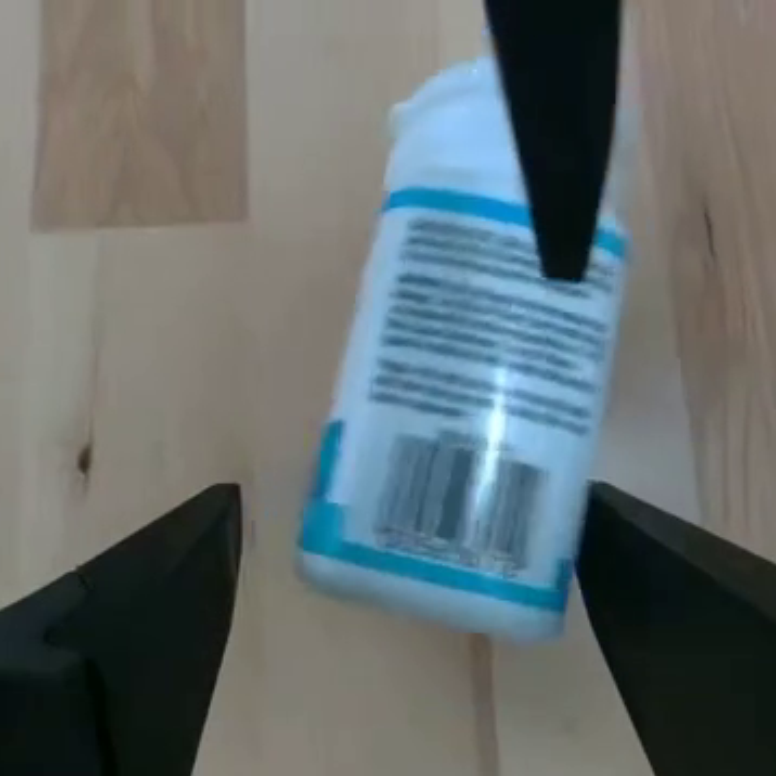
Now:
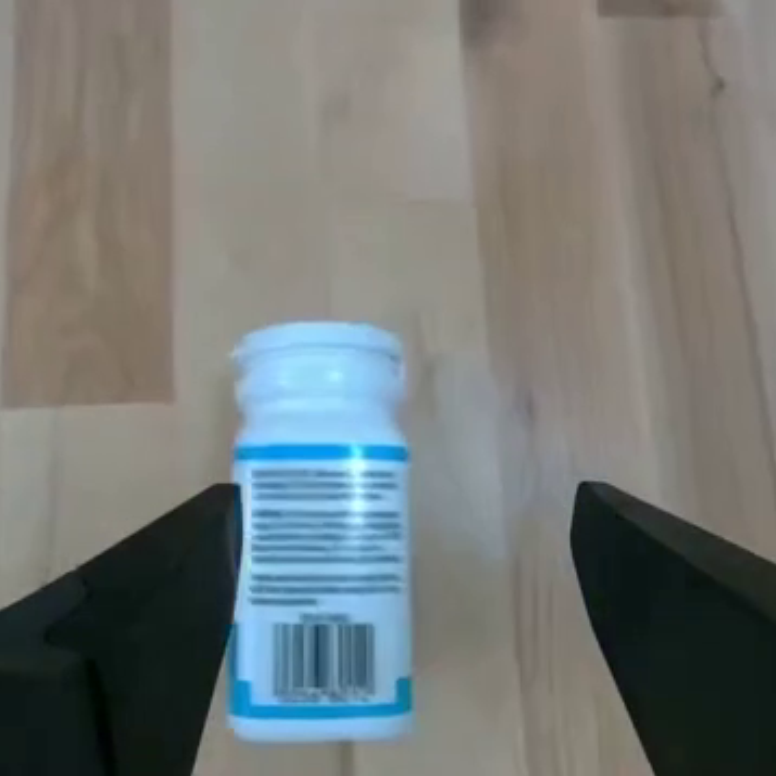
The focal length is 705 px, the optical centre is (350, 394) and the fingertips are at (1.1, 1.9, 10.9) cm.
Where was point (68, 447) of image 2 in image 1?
[118, 276]
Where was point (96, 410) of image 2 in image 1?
[152, 232]
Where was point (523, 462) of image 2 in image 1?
[694, 283]
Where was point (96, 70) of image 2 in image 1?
out of view
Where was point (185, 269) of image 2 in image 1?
[259, 62]
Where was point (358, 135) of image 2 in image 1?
out of view
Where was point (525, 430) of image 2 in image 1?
[701, 249]
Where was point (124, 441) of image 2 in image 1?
[187, 268]
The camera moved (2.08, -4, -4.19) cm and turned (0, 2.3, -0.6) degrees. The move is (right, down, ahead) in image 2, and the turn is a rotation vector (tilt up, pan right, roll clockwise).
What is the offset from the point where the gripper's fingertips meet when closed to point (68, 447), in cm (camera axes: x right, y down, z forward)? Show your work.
In image 1: (118, 276)
Lens distortion: small
Corrected for the turn = (118, 276) rotated by (0, -2.3, 0.6) degrees = (87, 272)
Disparity in y = 272 - 447 = -175 px
Pixels from centre = 272 - 394 = -122 px
Depth = (focal length * move down - pixels from centre * move ahead) / disparity = (705 * (-4) - (-122) * (-4.19)) / (-175) = (-2820 - 511.18) / (-175) = -3331.18 / (-175) = 19.0 cm
Right of the camera = (x - centre x) * depth / focal length = (68 - 350) * 19.0 / 705 = -7.6 cm
Down from the camera = (y - centre y) * depth / focal length = (447 - 394) * 19.0 / 705 = 1.4 cm
From the fingertips = (right, down, depth) - fingertips = (-7.6, 1.4, 19.0) - (1.1, 1.9, 10.9) = (-8.7, -0.5, 8.1) cm
Would the fingertips close on that exact spot? no
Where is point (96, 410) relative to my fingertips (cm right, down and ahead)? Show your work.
In image 1: (152, 232)
Lens distortion: small
Corrected for the turn = (152, 232) rotated by (0, -2.3, 0.6) degrees = (123, 228)
Disparity in y = 228 - 410 = -182 px
Pixels from centre = 228 - 394 = -166 px
Depth = (focal length * move down - pixels from centre * move ahead) / disparity = (705 * (-4) - (-166) * (-4.19)) / (-182) = (-2820 - 695.54) / (-182) = -3515.54 / (-182) = 19.3 cm
Right of the camera = (x - centre x) * depth / focal length = (96 - 350) * 19.3 / 705 = -7.0 cm
Down from the camera = (y - centre y) * depth / focal length = (410 - 394) * 19.3 / 705 = 0.4 cm
From the fingertips = (right, down, depth) - fingertips = (-7.0, 0.4, 19.3) - (1.1, 1.9, 10.9) = (-8.1, -1.5, 8.4) cm
Would the fingertips close on that exact spot? no
